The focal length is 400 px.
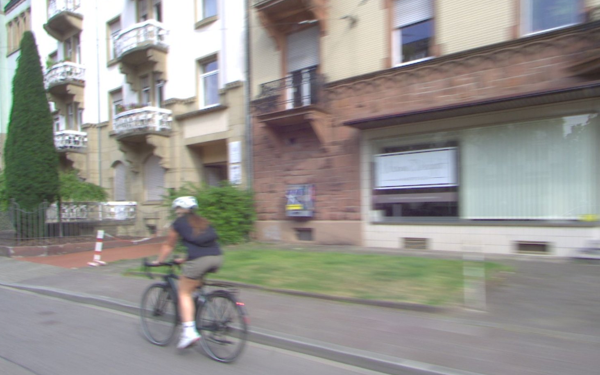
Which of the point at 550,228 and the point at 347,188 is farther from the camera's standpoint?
the point at 347,188

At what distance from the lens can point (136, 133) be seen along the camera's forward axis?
17.8m

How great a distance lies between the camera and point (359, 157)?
40.3 feet

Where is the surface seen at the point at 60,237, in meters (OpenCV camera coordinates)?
(-9.15, 1.86, 16.15)

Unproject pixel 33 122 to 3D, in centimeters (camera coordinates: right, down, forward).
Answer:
(-919, -215, 1490)

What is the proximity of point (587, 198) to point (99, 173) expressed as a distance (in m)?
22.5

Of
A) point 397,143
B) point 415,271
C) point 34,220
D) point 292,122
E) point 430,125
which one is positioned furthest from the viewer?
point 34,220

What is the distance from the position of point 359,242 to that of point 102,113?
17338 millimetres

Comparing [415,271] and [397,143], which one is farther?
[397,143]

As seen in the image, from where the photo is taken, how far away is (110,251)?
1350 cm

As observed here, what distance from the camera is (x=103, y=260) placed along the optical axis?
1165cm

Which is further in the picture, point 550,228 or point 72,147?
point 72,147

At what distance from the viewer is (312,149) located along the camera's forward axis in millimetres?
13504

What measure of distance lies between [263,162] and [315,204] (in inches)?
111

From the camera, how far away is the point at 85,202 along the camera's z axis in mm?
18681

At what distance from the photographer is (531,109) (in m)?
9.24

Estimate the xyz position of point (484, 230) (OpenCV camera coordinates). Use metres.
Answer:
(4.69, 1.04, 9.84)

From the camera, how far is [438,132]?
34.9ft

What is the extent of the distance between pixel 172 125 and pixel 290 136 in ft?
21.5

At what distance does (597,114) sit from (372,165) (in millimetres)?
5711

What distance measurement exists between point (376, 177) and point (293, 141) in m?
3.58

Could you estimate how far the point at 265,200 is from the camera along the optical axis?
14.8 metres

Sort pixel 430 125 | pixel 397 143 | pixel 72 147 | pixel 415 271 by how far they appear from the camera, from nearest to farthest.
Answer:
pixel 415 271 → pixel 430 125 → pixel 397 143 → pixel 72 147
